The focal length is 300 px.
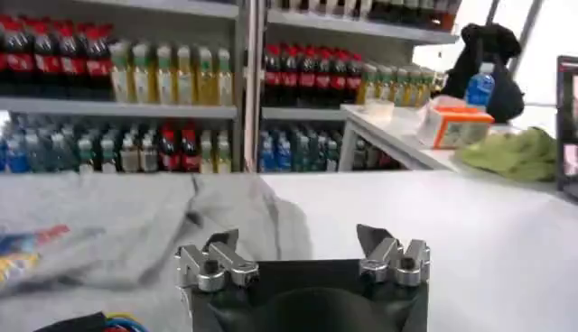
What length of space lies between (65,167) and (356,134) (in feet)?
3.582

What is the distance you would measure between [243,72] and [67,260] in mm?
875

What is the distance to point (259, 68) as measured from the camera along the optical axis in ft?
3.309

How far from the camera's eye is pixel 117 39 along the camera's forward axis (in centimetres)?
113.2

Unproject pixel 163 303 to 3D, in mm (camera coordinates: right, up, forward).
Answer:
(-108, -110, 246)

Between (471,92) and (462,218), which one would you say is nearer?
(462,218)

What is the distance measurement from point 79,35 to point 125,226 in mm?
991

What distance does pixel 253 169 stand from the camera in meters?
1.191

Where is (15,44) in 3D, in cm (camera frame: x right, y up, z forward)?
(-87.3, 39.9, 93.6)

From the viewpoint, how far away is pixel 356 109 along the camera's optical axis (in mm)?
1065

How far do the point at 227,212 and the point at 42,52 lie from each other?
3.356 ft

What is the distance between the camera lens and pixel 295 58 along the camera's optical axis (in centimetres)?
119.6

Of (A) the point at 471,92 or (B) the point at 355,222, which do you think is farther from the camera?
(A) the point at 471,92

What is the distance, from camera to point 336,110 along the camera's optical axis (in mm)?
1276

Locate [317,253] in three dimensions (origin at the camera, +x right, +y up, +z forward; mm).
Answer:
(27, -90, 325)

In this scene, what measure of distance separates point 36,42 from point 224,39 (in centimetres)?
70.5

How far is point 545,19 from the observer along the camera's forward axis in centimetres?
209.3

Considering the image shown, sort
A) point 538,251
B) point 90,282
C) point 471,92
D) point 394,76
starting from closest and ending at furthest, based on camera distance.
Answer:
1. point 90,282
2. point 538,251
3. point 471,92
4. point 394,76

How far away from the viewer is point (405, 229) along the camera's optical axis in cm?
38.7

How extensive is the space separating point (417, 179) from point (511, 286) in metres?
0.257

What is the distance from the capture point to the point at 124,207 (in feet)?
1.203

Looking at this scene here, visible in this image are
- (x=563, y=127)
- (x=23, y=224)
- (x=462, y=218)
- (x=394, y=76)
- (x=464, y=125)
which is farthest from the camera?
(x=394, y=76)

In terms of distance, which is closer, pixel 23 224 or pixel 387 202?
pixel 23 224
